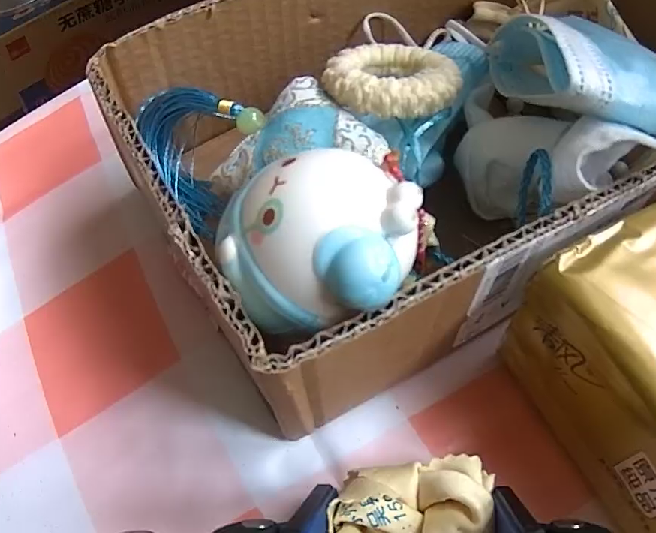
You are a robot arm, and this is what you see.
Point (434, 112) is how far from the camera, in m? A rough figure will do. 0.17
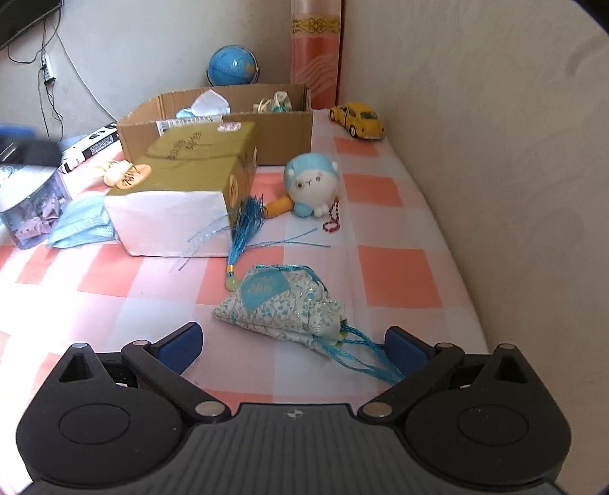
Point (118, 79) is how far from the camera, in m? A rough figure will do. 0.98
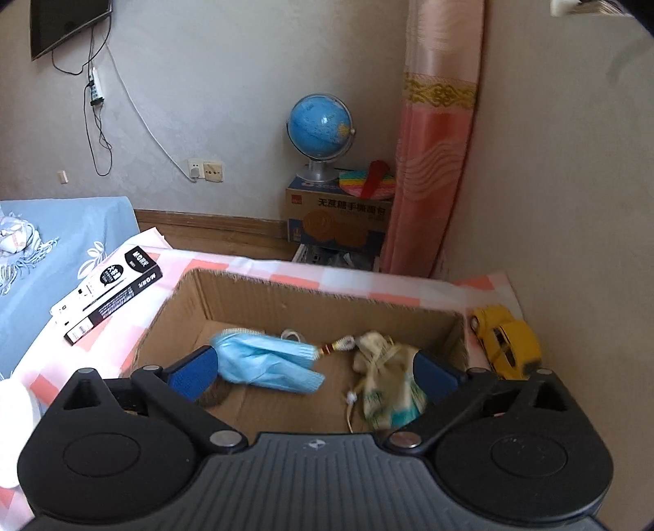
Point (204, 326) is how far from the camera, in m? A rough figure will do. 0.28
